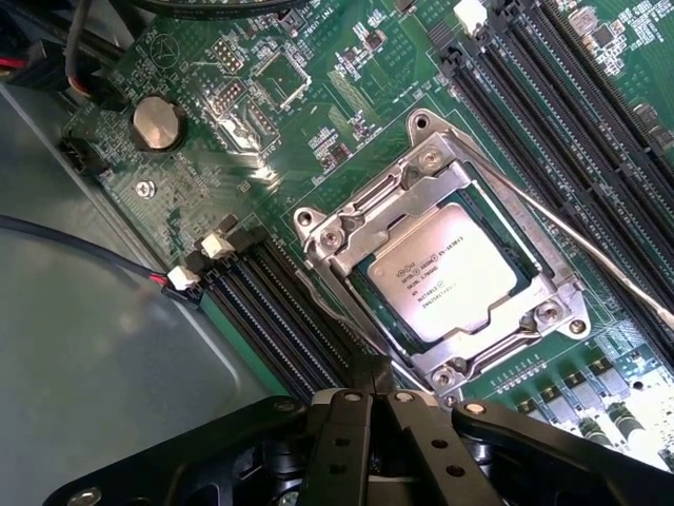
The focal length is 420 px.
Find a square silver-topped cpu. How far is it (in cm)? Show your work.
Pixel: (440, 274)
Opposite edges: (407, 232), (483, 324)
Size in pixels = sqrt((483 - 407)**2 + (324 - 232)**2) = 119 px
Real size ~ 4.3 cm
Depth = focal length * real size / size in pixels = 420 * 4.3 / 119 = 15.2 cm
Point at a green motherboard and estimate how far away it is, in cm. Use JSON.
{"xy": [296, 108], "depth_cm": 15.4}
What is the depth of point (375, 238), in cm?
15.0
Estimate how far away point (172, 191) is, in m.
0.17
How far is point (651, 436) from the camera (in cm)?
15.5
